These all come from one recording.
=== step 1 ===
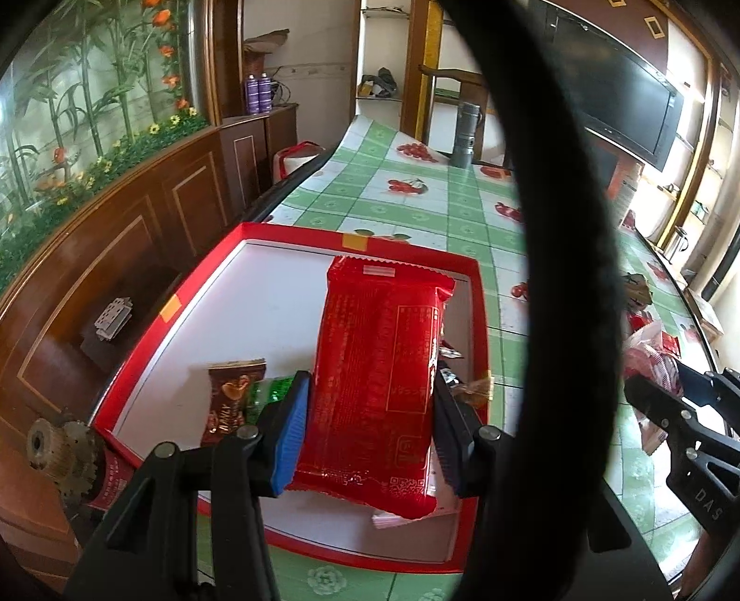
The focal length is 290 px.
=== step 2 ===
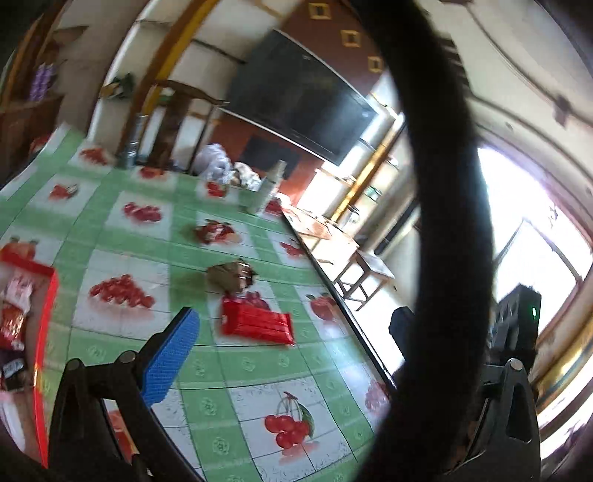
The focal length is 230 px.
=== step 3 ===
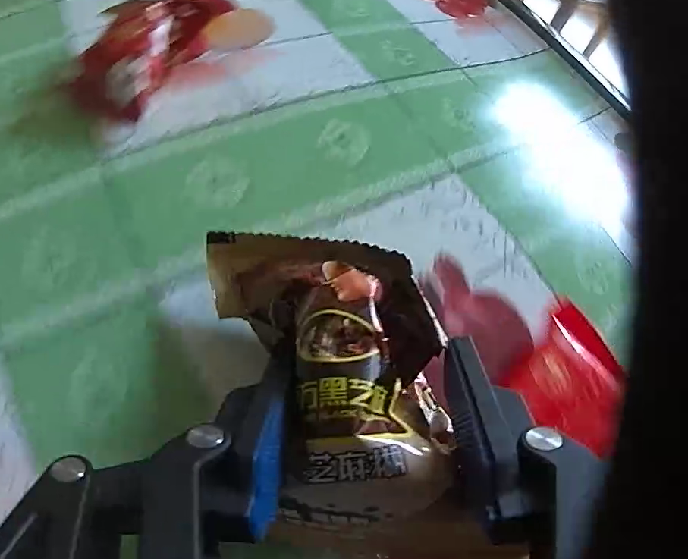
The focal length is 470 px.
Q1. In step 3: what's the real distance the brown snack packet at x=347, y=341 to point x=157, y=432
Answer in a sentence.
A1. The 3D distance between the brown snack packet at x=347, y=341 and point x=157, y=432 comes to 6.7 cm.

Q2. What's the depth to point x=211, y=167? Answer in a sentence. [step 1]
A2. The camera's distance to point x=211, y=167 comes out to 105.7 cm.

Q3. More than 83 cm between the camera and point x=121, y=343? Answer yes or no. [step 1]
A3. No.

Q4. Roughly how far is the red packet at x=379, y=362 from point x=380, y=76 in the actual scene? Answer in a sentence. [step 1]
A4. From the red packet at x=379, y=362 to point x=380, y=76 it is 160.1 cm.

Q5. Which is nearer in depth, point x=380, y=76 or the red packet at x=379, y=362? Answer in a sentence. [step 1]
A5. Comparing point x=380, y=76 and the red packet at x=379, y=362, the smaller distance from the camera belongs to the red packet at x=379, y=362.

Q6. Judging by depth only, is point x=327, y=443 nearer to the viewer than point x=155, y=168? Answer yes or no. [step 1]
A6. Yes.

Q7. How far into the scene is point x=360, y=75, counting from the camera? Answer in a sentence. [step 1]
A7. In camera coordinates, point x=360, y=75 has a depth of 113.9 cm.

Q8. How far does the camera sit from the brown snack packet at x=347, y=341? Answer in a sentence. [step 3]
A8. The estimated depth of the brown snack packet at x=347, y=341 from the camera is 10.8 cm.

